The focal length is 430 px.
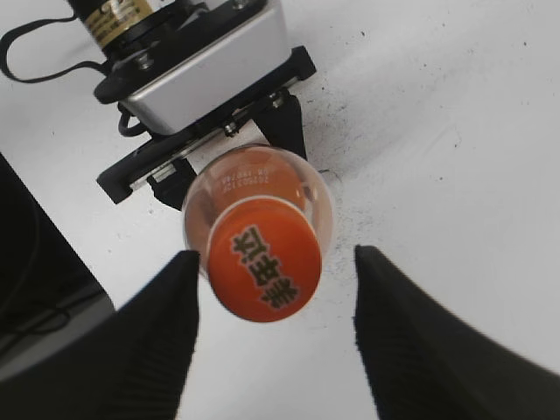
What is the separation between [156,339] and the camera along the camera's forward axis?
0.08 metres

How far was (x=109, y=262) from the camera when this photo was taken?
34.2 centimetres

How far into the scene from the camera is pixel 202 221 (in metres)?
0.14

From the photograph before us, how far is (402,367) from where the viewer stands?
81 millimetres

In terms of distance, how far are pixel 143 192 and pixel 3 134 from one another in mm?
110

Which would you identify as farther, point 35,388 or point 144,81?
point 144,81

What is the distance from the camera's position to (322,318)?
0.35m

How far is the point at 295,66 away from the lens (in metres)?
0.25

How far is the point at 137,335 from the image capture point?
7.8 centimetres

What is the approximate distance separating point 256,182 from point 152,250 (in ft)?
0.75

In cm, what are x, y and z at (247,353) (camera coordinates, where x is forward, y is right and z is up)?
(35.6, -2.9, -13.2)

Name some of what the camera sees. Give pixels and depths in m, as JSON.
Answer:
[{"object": "cap", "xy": [263, 265], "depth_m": 0.105}]

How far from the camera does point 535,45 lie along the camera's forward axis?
0.33 metres

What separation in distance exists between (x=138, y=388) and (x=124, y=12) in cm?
18.6

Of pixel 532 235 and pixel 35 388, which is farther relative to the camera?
pixel 532 235

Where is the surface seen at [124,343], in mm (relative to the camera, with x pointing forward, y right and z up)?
(76, -28, -26)

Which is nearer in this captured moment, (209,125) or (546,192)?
(209,125)

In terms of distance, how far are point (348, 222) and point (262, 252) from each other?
0.812ft
